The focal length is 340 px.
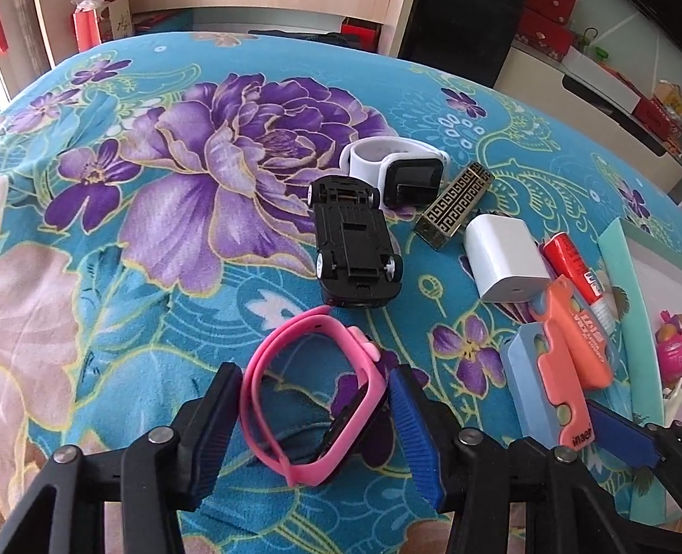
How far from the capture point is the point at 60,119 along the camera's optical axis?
0.186 meters

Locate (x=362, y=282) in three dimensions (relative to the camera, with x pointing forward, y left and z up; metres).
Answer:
(0.136, -0.009, -0.002)

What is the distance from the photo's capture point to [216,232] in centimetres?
16.0

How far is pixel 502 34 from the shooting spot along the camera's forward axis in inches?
33.80

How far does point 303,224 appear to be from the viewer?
0.174 meters

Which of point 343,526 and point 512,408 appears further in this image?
point 512,408

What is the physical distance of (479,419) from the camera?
5.34 inches

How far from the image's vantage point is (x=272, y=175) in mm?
188

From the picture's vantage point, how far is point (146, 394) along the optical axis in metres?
0.112

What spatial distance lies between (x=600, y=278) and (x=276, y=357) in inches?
9.47

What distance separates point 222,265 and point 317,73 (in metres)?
0.215

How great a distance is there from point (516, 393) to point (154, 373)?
16.3 cm

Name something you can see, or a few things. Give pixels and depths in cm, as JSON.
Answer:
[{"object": "floral cloth", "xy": [30, 278], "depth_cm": 12.3}]

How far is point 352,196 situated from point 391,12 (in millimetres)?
1089

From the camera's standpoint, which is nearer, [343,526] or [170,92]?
[343,526]

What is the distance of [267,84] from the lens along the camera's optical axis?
0.245 metres

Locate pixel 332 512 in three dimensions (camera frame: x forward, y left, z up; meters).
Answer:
(0.104, 0.001, -0.087)
